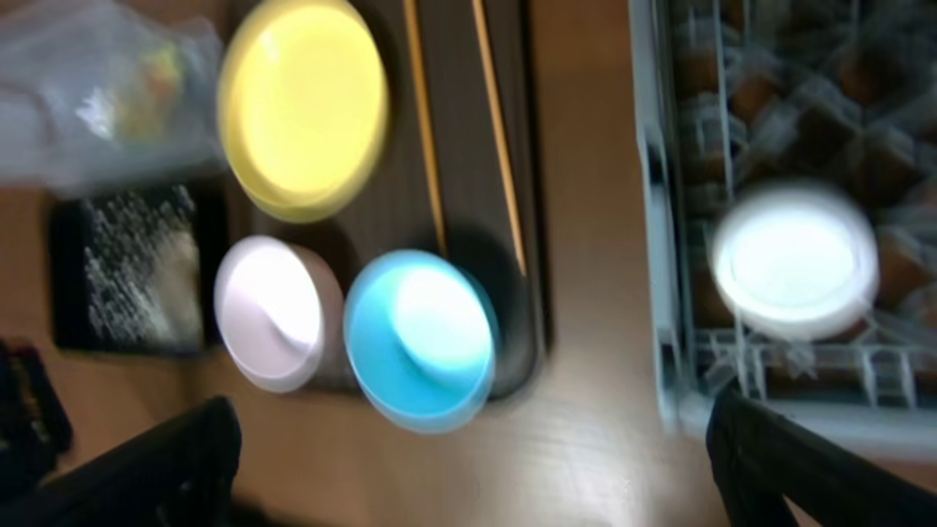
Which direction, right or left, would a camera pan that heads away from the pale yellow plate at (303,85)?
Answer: right
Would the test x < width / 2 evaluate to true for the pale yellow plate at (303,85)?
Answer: yes
